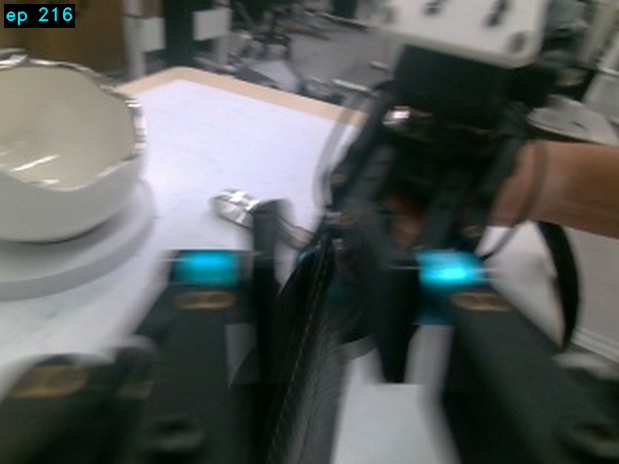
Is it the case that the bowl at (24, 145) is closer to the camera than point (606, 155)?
No.
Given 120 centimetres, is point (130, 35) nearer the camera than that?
No.
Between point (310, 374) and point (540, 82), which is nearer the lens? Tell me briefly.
Going with point (310, 374).
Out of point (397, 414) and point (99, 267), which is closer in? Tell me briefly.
Going with point (397, 414).
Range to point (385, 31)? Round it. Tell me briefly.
Somewhere near 15 centimetres.
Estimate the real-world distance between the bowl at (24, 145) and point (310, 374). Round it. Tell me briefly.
Straight line: 32 centimetres.
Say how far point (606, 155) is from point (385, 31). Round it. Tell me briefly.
Somewhere around 18 centimetres.
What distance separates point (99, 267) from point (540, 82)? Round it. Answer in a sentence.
I'd say 26 centimetres.
